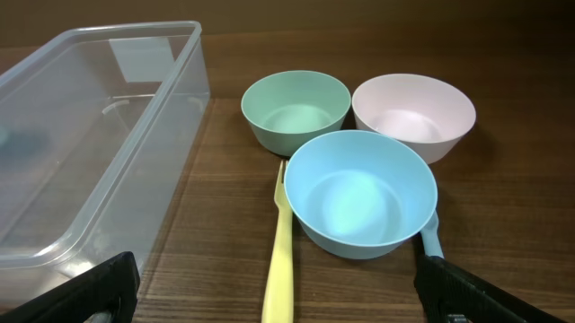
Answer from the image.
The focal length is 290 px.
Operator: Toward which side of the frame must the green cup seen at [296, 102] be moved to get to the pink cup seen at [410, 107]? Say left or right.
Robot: right
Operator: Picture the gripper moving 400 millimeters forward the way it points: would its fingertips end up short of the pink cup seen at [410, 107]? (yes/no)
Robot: no
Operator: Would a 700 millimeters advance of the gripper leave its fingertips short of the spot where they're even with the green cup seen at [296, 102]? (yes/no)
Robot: no
